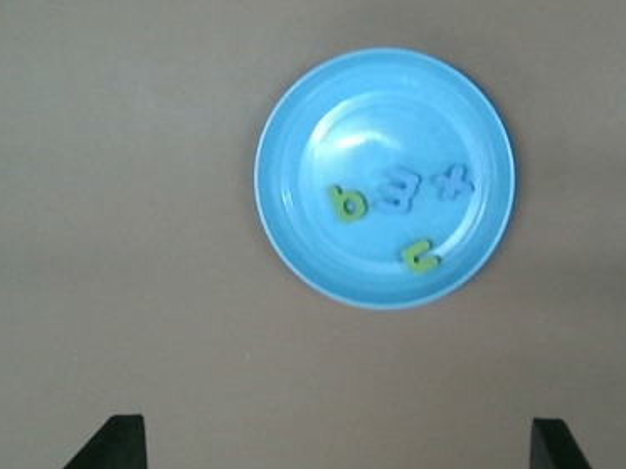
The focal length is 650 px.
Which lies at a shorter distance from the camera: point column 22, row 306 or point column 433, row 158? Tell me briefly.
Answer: Looks like point column 433, row 158.
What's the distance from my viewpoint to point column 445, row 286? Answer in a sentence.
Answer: I'd estimate 50.1 cm.
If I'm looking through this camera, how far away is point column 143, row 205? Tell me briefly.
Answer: Maybe 56.1 cm.
